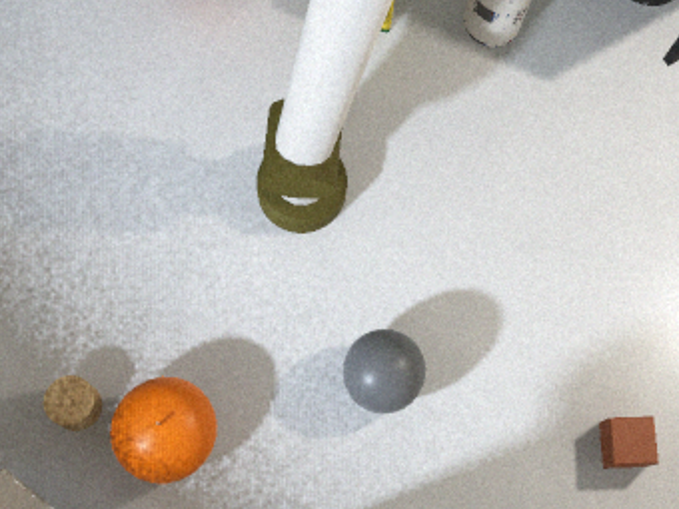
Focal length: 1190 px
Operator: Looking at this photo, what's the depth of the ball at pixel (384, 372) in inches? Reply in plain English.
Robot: The camera is 36.9 in from the ball at pixel (384, 372).
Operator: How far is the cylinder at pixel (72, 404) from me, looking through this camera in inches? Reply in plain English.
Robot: I'd say 37.5 in.
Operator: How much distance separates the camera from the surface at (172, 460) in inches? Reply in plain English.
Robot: Maybe 36.2 in.
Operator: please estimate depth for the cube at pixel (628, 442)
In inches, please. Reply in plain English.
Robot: 37.8 in.
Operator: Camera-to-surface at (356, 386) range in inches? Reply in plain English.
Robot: Depth: 37.4 in.
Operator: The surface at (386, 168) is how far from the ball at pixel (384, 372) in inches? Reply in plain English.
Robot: I get 7.8 in.
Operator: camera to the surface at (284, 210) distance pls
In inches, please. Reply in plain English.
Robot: 39.4 in.
